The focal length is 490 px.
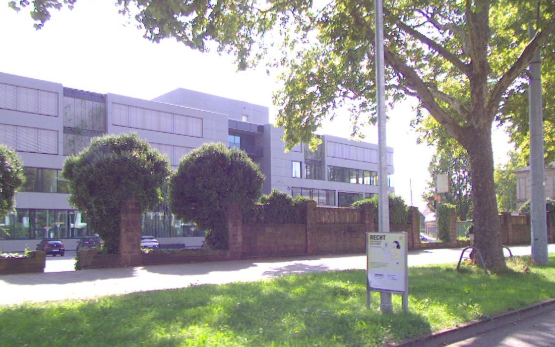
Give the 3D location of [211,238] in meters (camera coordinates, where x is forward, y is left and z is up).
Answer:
(19.92, 2.76, -2.55)

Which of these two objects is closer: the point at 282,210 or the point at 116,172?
the point at 116,172

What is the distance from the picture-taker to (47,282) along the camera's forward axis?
11056 mm

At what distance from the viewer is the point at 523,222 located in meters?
41.8

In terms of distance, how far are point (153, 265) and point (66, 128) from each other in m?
38.7

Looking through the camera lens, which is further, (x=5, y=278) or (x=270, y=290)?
(x=5, y=278)

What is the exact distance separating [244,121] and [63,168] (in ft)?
173

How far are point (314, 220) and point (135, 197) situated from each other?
9412 millimetres

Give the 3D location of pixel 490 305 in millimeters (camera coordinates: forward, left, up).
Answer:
(7888, -3313, -1997)

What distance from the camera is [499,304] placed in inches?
319

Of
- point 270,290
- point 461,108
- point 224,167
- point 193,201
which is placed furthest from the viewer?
point 224,167

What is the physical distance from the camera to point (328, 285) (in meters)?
9.78

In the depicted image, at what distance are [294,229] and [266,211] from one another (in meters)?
1.82

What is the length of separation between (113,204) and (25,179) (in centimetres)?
284

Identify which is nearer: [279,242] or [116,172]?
[116,172]

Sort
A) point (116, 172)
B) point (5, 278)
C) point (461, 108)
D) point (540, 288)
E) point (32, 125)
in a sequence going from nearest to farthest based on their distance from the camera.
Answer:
point (540, 288) → point (5, 278) → point (461, 108) → point (116, 172) → point (32, 125)

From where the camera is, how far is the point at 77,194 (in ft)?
54.4

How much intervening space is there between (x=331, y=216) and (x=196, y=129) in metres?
39.8

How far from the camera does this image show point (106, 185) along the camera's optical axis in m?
16.3

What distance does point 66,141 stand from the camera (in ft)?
163

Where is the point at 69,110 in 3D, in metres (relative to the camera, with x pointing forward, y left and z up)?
(50.42, 21.80, 6.41)

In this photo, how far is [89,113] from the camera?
51.6 metres

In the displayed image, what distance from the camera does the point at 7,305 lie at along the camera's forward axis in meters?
7.45
